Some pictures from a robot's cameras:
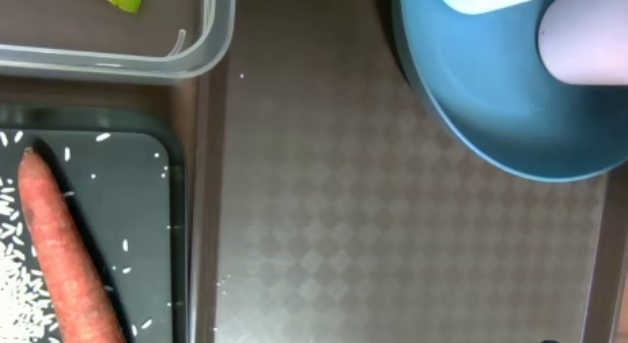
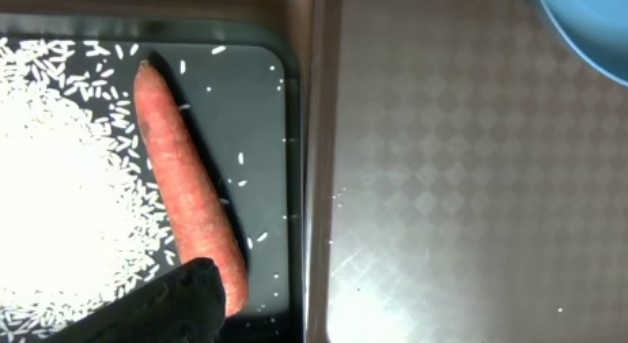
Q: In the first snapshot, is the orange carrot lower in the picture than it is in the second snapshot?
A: Yes
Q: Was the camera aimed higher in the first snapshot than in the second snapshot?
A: Yes
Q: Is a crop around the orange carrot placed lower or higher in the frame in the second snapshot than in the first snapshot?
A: Higher
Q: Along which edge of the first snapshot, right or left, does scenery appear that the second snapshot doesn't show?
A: Right
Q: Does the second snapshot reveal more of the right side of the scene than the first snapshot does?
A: No
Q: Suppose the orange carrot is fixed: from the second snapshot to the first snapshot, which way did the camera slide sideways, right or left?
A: Right
